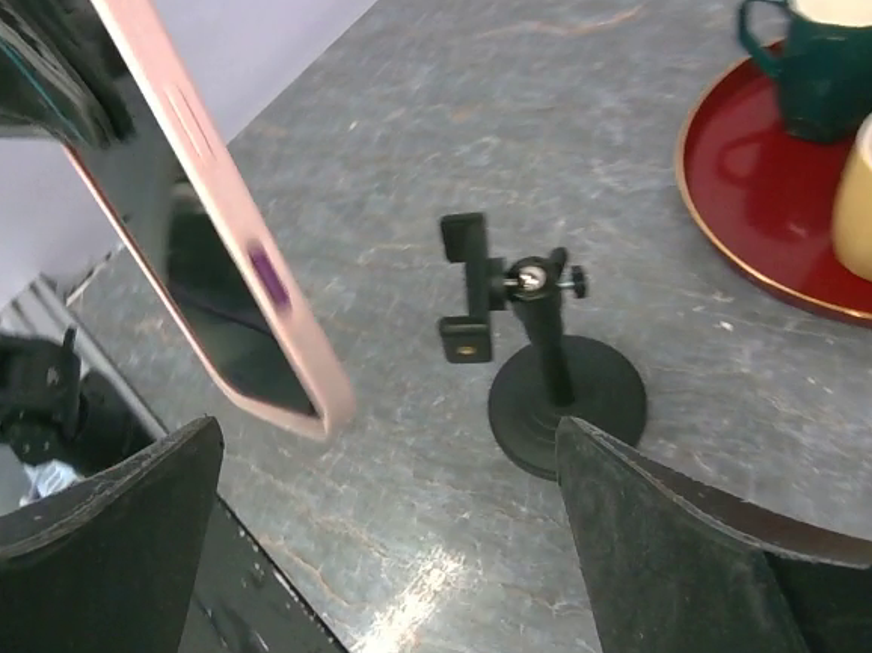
Find the left/right offset of the phone stand at (548, 349) relative to the tips of the gripper. [inches] A rough figure will do.
4 inches to the right
Approach-axis distance from fingertips to the phone stand at (548, 349), please. [inches] A rough figure will do.
Around 6 inches
